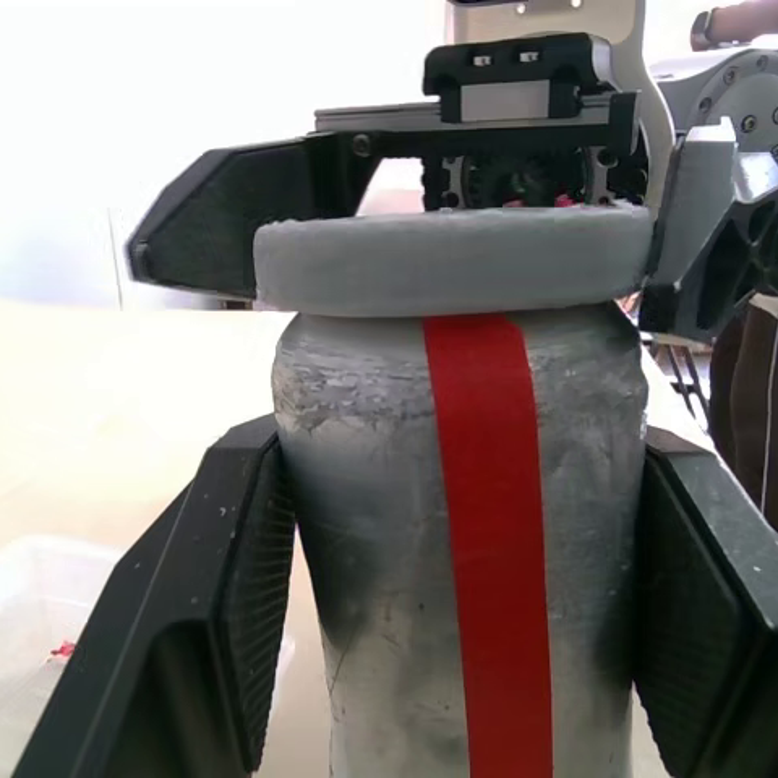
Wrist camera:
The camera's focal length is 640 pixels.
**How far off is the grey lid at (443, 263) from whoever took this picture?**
6.5 cm

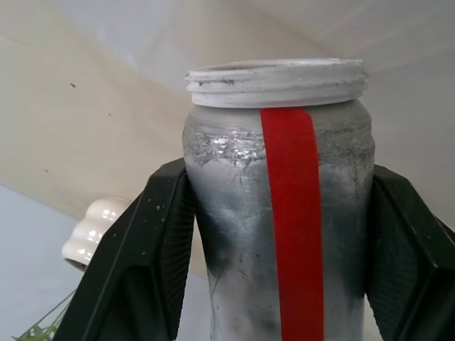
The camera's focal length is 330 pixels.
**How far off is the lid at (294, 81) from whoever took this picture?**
6.5 cm

